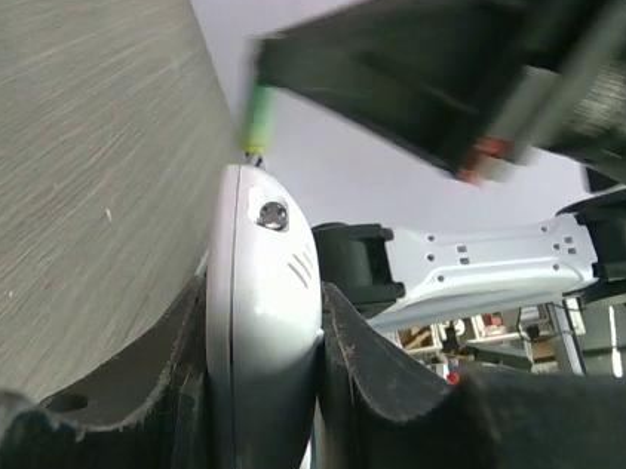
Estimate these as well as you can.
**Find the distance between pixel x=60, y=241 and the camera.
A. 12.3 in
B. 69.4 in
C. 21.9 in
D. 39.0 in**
A

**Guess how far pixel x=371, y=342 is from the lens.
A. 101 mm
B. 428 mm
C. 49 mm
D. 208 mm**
A

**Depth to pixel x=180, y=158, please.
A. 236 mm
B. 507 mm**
B

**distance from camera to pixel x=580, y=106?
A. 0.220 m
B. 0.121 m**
A

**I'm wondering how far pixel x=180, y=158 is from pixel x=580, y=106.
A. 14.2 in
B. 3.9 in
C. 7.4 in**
A

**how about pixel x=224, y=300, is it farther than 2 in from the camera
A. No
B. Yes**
B

